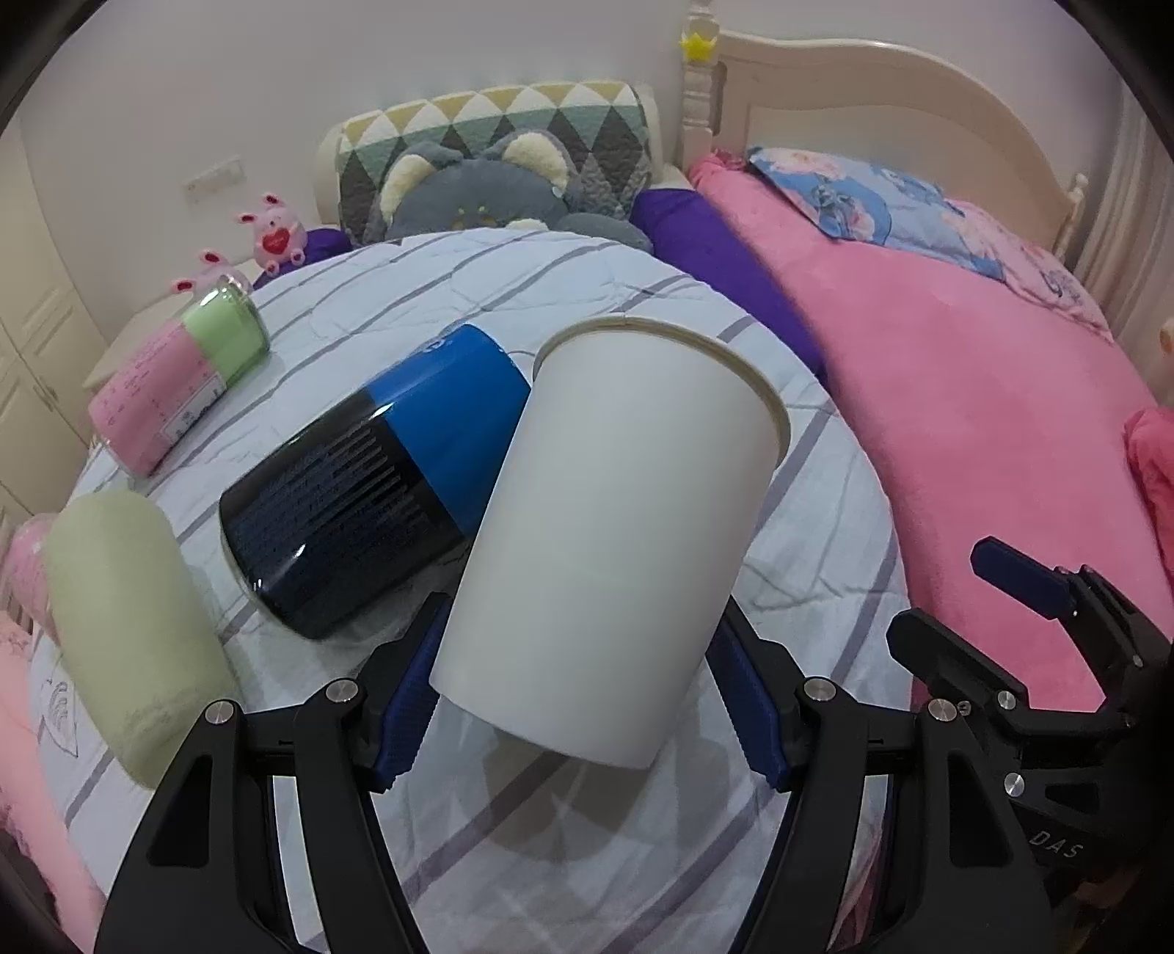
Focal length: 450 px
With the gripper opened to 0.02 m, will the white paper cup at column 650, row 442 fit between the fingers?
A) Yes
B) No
B) No

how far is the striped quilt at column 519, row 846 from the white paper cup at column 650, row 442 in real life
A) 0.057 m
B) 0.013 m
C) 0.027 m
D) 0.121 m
D) 0.121 m

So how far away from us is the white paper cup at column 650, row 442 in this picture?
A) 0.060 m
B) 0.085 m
B) 0.085 m

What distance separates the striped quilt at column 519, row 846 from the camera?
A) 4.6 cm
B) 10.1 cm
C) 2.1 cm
B) 10.1 cm

